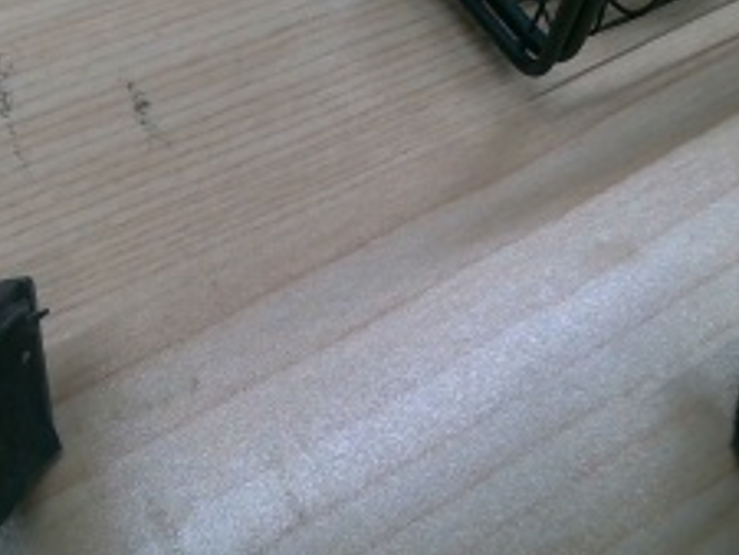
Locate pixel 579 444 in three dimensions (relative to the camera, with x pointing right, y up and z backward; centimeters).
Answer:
(2.9, -2.3, -10.1)

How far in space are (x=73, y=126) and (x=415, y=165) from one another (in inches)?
2.30

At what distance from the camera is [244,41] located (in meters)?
0.128

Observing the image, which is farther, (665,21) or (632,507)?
(665,21)

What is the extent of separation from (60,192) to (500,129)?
0.243ft

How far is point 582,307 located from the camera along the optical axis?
0.110 metres

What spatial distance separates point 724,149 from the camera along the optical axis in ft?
0.406

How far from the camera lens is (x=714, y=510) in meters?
0.098

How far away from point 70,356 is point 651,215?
92mm

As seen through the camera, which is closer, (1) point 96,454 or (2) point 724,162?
(1) point 96,454

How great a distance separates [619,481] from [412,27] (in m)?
0.084

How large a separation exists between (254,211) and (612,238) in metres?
0.057

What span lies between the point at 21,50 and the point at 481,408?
10.1 centimetres

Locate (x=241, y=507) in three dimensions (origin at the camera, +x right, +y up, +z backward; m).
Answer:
(-0.017, -0.030, -0.094)

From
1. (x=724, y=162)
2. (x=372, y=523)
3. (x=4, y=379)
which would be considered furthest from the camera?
(x=724, y=162)

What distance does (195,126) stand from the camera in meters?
0.119

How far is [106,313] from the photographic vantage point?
0.104m

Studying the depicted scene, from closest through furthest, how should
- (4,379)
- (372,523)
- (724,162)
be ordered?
(4,379) → (372,523) → (724,162)

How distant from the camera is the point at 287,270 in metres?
0.109

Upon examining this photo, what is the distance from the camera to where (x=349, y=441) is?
98mm

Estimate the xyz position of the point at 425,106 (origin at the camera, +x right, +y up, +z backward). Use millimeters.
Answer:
(9, 30, -124)

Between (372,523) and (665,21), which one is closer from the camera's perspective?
(372,523)

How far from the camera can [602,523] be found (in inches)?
3.79
